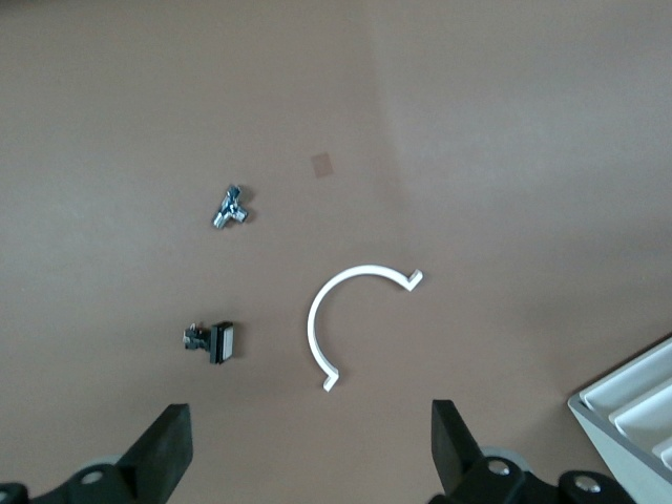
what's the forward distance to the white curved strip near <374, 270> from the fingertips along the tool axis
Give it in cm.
36.8cm in the pointing direction.

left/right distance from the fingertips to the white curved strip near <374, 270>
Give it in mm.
From here, 55mm to the right.

